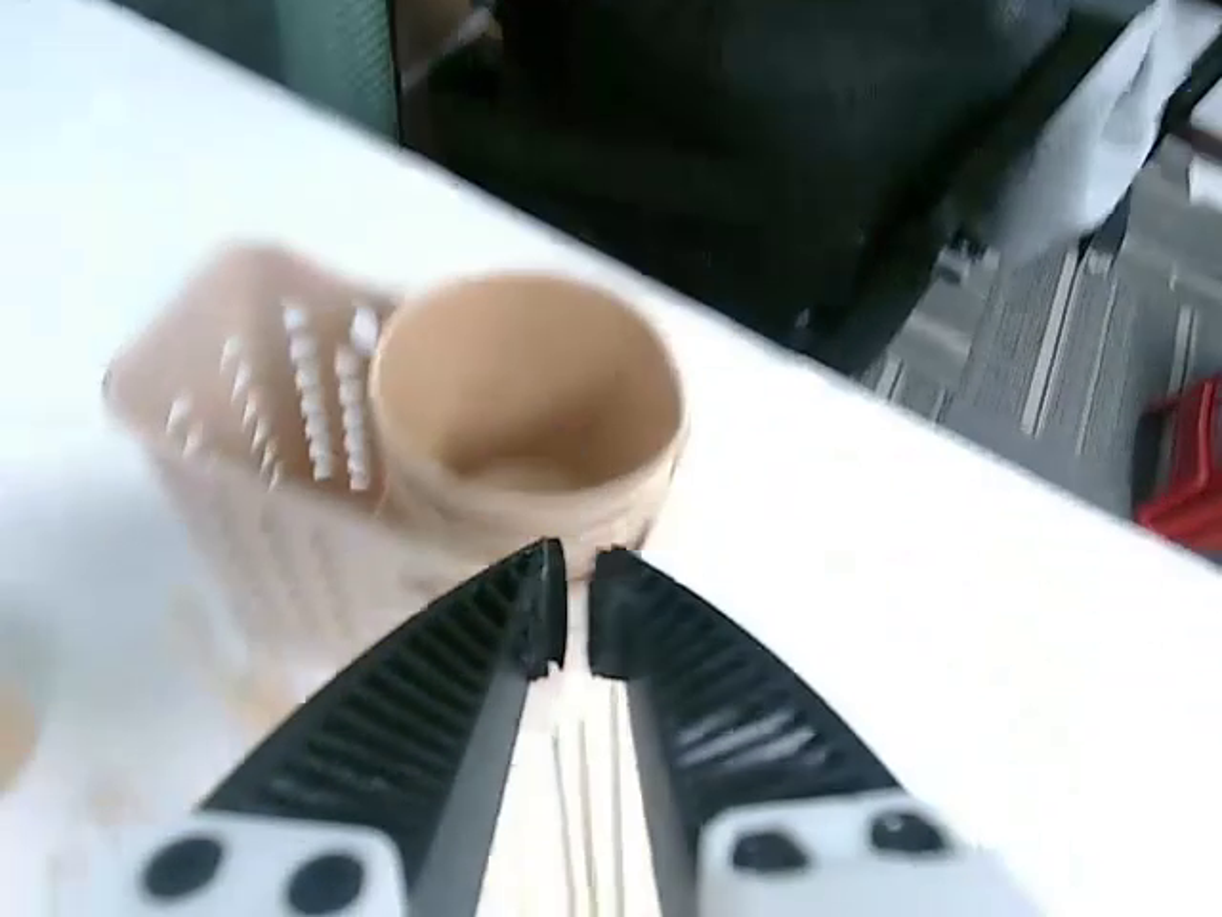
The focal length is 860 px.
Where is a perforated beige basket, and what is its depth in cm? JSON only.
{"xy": [239, 390], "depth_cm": 27.4}
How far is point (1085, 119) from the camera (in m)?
0.509
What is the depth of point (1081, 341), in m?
1.456
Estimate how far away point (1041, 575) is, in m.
0.425
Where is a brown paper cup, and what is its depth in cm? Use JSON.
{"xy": [527, 400], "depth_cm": 24.8}
